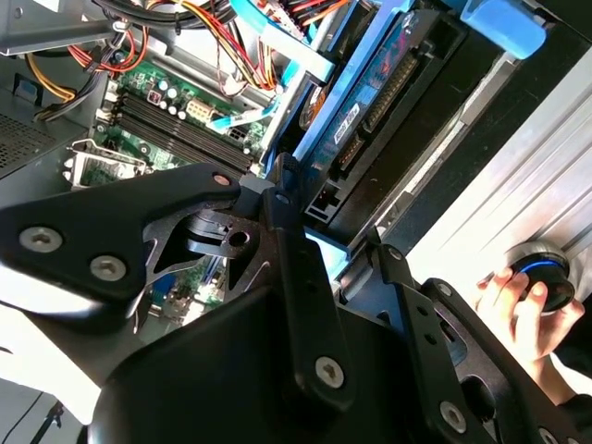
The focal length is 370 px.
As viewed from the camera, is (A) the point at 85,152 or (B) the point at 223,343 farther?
(A) the point at 85,152

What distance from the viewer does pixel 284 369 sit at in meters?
0.07

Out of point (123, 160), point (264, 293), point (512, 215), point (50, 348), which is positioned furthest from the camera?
point (512, 215)

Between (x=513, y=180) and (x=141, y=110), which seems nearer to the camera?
(x=141, y=110)

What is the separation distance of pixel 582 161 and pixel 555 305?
15.4cm

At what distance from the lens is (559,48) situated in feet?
0.51

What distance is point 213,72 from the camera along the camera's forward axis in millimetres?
332

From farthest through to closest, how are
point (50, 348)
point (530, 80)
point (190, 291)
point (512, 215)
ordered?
point (190, 291)
point (512, 215)
point (530, 80)
point (50, 348)

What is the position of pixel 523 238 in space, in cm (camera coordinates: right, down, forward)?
(25.5, 2.0, 40.5)

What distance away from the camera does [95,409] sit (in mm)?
53

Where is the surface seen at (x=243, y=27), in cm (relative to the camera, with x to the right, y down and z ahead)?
(-4.0, -15.2, 28.7)

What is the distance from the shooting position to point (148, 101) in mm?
335

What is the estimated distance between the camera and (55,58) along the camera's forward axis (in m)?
0.33

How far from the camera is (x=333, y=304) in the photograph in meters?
0.08

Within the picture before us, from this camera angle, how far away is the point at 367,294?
11.7 centimetres

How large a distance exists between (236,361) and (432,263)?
40.9 centimetres

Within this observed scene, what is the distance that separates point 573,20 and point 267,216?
0.15m

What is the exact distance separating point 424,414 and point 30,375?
0.07 meters

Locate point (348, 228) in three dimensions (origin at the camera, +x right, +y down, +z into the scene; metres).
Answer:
(0.020, 0.003, 0.138)

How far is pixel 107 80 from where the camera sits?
0.33 m

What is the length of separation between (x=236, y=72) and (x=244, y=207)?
23.7 centimetres

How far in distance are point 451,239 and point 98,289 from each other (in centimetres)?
41.1

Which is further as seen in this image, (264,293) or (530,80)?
(530,80)
